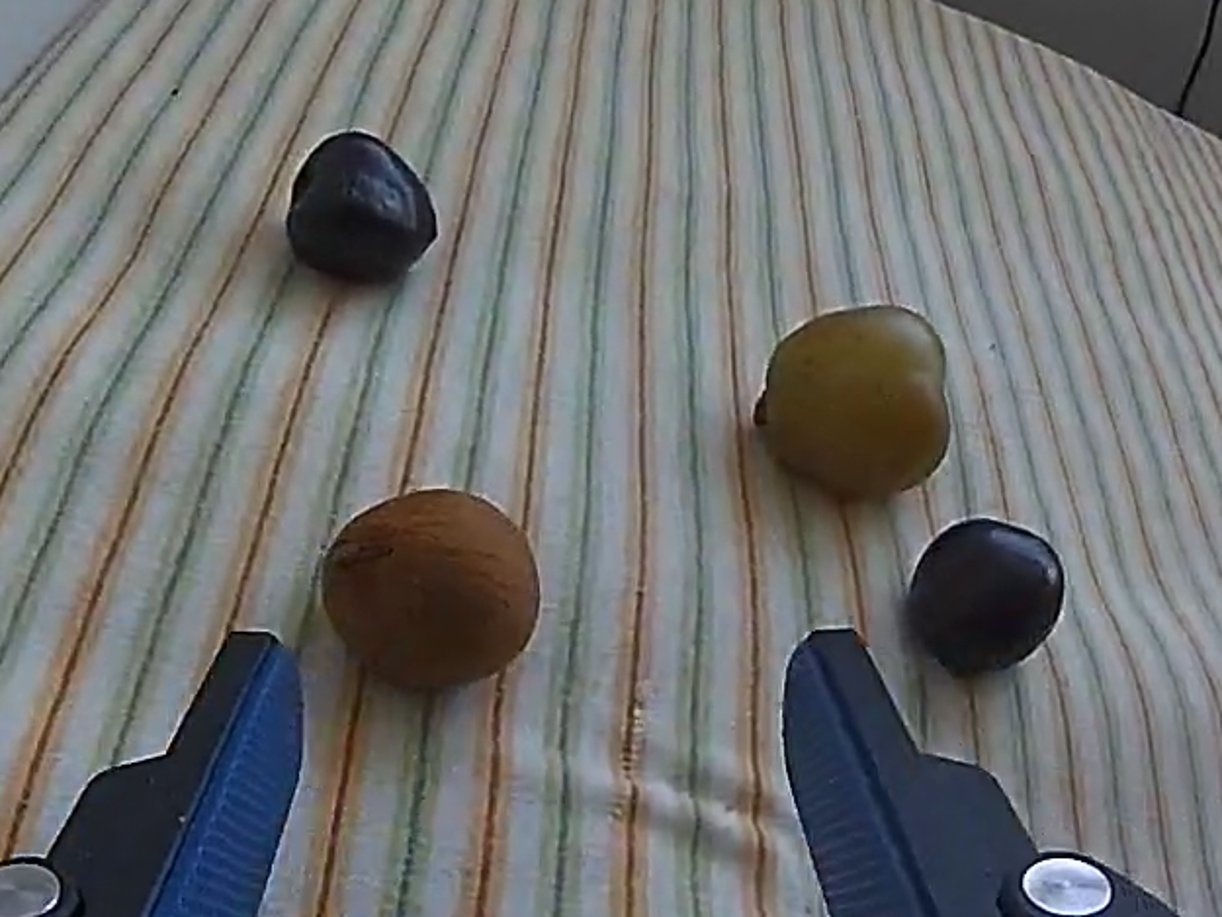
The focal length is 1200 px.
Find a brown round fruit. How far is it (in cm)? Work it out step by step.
Pixel: (427, 583)
Edges: (335, 629), (530, 551)
Apparent size = sqrt((530 - 335)^2 + (629 - 551)^2) = 210 px
Real size ≈ 2.6 cm
Depth = focal length * real size / apparent size = 1200 * 2.6 / 210 = 14.9 cm
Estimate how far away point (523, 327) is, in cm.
20.9
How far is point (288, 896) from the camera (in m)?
0.125
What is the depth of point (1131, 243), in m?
0.298
